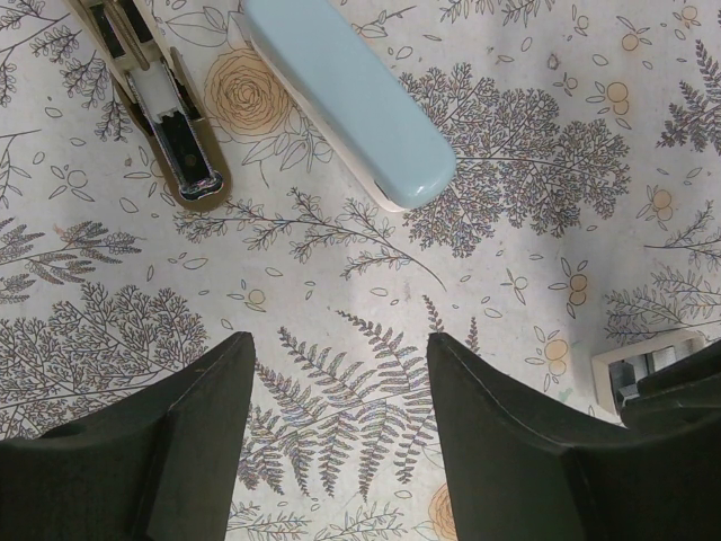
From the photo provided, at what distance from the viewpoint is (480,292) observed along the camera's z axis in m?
0.244

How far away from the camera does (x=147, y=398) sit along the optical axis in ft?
0.294

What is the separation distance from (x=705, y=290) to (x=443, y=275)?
0.148 m

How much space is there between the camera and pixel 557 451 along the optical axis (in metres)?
0.060

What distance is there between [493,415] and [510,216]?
173mm

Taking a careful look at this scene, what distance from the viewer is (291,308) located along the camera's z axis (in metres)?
0.232

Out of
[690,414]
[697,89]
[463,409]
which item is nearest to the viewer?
[463,409]

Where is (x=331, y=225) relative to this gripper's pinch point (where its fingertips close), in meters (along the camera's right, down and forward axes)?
(-0.008, -0.041, 0.081)

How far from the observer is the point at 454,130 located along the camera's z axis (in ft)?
0.761

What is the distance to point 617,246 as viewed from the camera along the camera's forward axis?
25.2 centimetres

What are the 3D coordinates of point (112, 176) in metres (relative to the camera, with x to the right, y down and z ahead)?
(-0.111, -0.042, 0.213)

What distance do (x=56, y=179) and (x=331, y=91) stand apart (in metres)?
0.130

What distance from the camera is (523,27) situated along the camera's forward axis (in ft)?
0.756

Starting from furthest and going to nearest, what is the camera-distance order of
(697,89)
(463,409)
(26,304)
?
(697,89) → (26,304) → (463,409)

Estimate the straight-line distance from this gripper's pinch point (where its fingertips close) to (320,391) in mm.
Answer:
99

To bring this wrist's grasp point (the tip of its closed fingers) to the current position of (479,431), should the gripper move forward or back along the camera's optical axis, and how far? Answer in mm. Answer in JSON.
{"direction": "back", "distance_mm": 54}

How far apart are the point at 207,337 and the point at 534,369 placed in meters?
0.167

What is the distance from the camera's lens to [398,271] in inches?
9.33

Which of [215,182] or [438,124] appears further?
[438,124]

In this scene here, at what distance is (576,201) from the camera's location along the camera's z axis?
0.805 feet

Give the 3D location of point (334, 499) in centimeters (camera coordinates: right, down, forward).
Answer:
(-1.4, 11.8, 24.8)

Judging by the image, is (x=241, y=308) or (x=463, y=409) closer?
(x=463, y=409)

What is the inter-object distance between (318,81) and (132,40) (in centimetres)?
7.2

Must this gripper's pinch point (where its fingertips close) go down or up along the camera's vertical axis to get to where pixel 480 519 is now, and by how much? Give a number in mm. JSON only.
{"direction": "down", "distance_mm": 28}

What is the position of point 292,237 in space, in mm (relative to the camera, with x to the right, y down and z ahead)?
(-32, -16, 227)

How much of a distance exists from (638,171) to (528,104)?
68 mm

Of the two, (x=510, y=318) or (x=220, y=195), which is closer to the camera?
(x=220, y=195)
